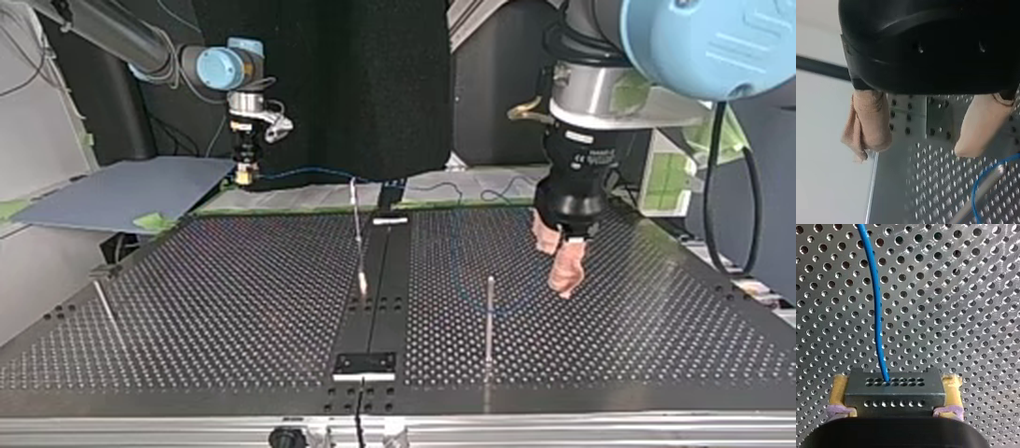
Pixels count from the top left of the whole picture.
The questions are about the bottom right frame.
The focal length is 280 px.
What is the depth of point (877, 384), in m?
0.12
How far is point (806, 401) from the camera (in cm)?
41.8
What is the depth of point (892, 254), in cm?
30.1
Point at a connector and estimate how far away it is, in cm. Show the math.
Location: (894, 392)
Edges: (844, 392), (944, 392)
Apparent size = 944 - 844 = 100 px
Real size ≈ 3.9 cm
Distance = focal length · real size / apparent size = 280 · 3.9 / 100 = 10.9 cm
